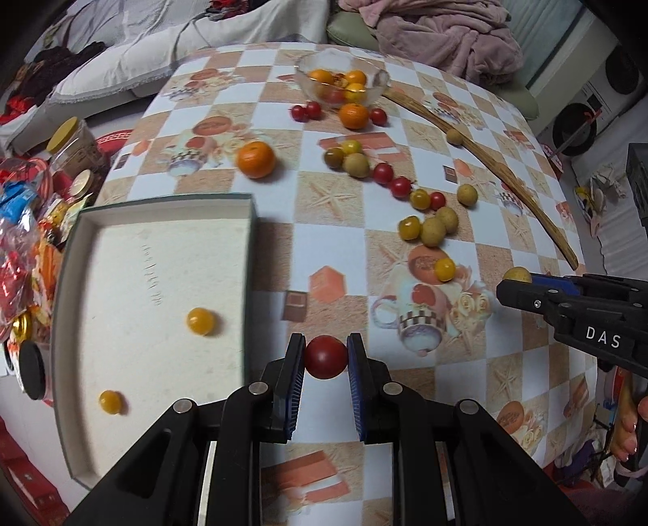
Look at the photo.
Depth-wise, which is further back, the spot at 331,221 or the spot at 434,126?
The spot at 434,126
Of the two, the spot at 328,63 and the spot at 485,301, which one is farther back?
The spot at 328,63
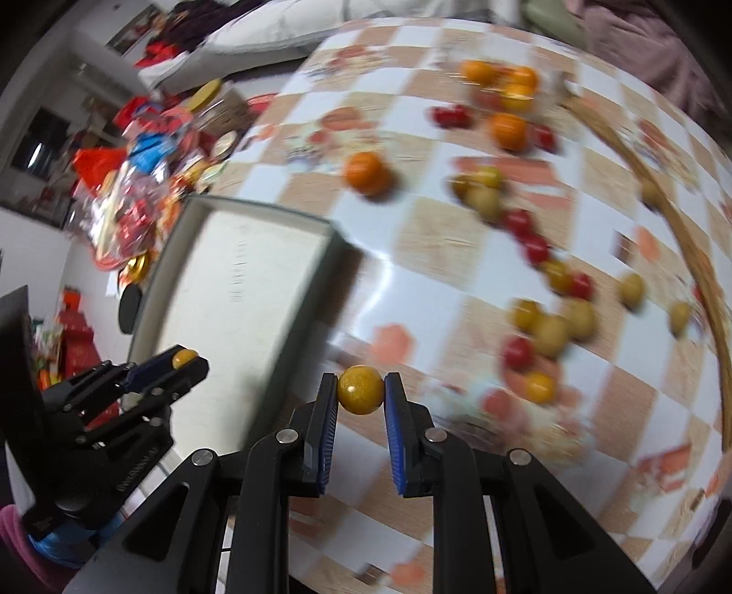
Depth-wise, which is further back, the spot at 291,110 or the spot at 152,434?
The spot at 291,110
Of the two, the spot at 368,363 and the spot at 563,347, which one is farther back?
The spot at 368,363
